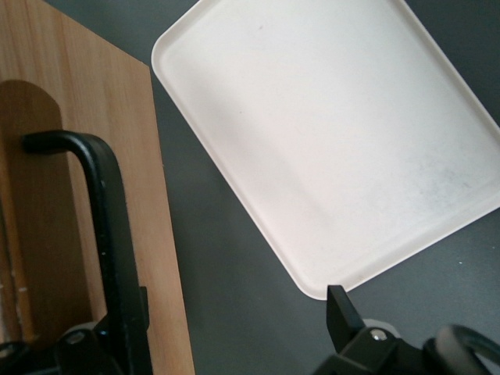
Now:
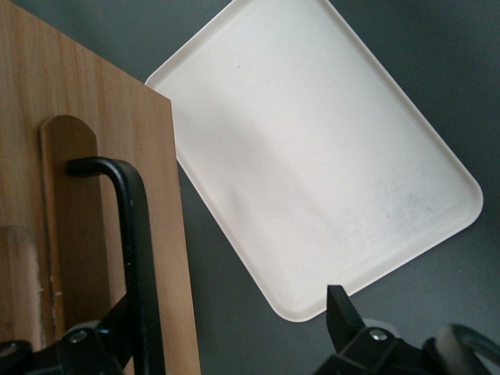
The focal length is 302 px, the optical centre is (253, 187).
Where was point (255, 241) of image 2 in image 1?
[279, 218]
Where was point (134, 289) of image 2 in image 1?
on the gripper
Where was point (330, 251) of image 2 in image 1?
[358, 229]
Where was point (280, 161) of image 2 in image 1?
[307, 133]
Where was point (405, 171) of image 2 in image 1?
[442, 144]
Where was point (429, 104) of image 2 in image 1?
[472, 71]
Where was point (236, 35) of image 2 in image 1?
out of view
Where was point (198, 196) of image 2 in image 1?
[215, 171]
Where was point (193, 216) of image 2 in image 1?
[210, 193]
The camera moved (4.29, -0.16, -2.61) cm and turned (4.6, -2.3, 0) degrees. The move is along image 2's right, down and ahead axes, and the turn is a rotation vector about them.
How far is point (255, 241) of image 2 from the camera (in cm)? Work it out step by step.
In image 1: (279, 218)
Lens distortion: small
With the camera's turn undone = (279, 218) rotated by (-4.6, 2.3, 0) degrees = (292, 243)
Parallax in x = 292 - 255 = 37 px
Pixels from centre = 292 - 253 = 39 px
Depth = (focal length · move right - pixels from centre · move ahead) / parallax = (302 · 4.29 - 39 · (-2.61)) / 37 = (1295.58 - (-101.79)) / 37 = 1397.37 / 37 = 37.8 cm
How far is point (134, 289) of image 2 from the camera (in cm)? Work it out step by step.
In image 1: it moves with the camera, so can't triangulate
Depth ≈ 11.8 cm
